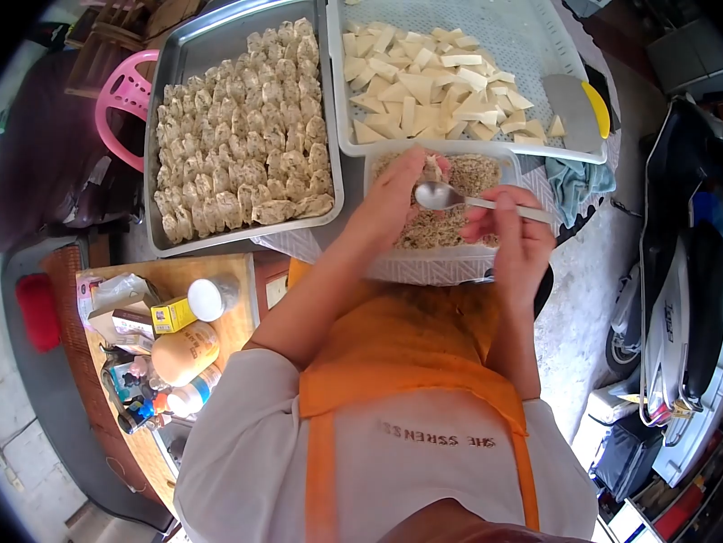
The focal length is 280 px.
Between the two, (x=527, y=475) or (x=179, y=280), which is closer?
(x=527, y=475)

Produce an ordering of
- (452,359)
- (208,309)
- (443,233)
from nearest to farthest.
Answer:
1. (452,359)
2. (443,233)
3. (208,309)

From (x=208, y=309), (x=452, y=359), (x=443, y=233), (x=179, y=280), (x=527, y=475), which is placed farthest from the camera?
(x=179, y=280)

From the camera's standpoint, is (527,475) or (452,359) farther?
(452,359)

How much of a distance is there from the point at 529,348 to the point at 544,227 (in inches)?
6.51

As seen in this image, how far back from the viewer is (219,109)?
0.339 m

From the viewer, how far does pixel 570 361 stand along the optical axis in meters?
1.096

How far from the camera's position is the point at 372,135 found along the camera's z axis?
361mm

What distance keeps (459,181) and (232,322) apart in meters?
0.529

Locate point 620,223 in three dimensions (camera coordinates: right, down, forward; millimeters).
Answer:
(1379, -284, 979)

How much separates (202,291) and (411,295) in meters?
0.381

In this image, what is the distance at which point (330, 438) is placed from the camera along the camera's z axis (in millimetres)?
176

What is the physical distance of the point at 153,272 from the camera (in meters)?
0.559

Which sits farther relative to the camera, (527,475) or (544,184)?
(544,184)

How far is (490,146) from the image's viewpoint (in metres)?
0.327

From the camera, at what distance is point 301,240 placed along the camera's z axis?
403mm

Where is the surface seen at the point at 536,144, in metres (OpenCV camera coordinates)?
(0.271, -0.204, 0.339)

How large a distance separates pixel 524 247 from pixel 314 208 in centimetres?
25.4

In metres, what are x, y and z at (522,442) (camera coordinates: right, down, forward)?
(0.149, 0.158, 0.190)

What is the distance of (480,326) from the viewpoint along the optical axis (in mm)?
456

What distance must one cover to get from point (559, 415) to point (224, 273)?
174.9 centimetres

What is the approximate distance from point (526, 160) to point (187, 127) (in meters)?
0.557

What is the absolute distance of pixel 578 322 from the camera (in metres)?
1.070
